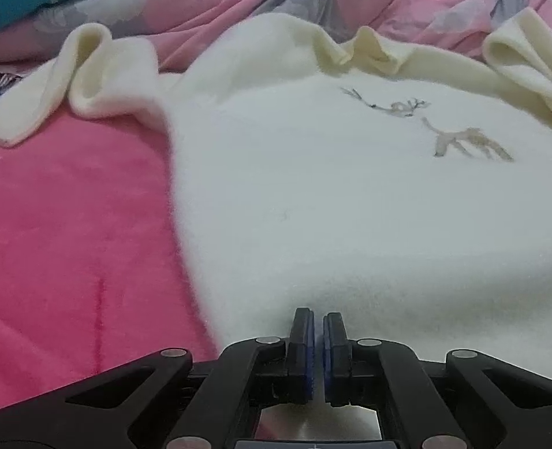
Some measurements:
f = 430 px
Q: How much farther from the camera is the surface at 487,67 than the surface at 549,297? No need to be exact.
A: 337 millimetres.
Q: How much farther from the camera is the surface at 508,47 than the surface at 122,101? No need to be exact.
A: 156 millimetres.
Q: How much farther from the camera is the surface at 306,22 than the surface at 68,366? No need to be exact.
A: 318 millimetres.
Q: Estimate, in the real 3D scene, the distance from the surface at 122,101 to the surface at 68,366. No need to be exact.
A: 246 millimetres.
Q: So how far is the surface at 549,297 from the surface at 80,10? No need to be exact.
A: 542 millimetres.
Q: Checking: how far is the surface at 487,67 from the surface at 508,47? No need to be exact.
A: 44 millimetres.
Q: What's the distance from my viewpoint to the surface at 80,10? No need to be exact.
A: 442 millimetres.
